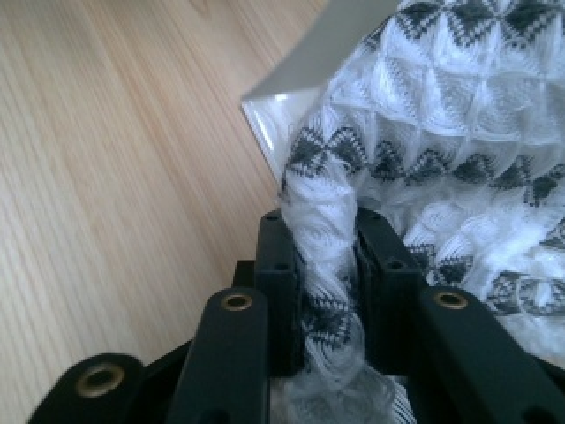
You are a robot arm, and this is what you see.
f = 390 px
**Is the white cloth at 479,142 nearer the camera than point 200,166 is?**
yes

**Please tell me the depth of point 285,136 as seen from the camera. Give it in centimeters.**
About 13.9 cm.

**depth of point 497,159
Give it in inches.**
It's 3.7 in away.

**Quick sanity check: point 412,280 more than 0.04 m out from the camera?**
yes

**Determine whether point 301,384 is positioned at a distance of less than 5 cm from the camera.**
no

